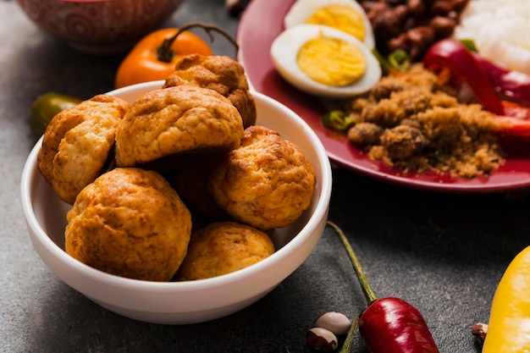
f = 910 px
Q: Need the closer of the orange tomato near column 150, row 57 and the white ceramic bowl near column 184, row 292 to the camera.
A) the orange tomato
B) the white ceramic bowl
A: B
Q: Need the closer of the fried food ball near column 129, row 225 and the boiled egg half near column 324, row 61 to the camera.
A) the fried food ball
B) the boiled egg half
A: A
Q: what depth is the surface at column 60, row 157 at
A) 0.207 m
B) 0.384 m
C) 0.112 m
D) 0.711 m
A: B
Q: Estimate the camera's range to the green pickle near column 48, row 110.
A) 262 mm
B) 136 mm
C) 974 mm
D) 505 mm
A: D
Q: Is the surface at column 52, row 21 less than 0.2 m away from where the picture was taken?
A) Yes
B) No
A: B
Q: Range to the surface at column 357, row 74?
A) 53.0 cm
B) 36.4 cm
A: A
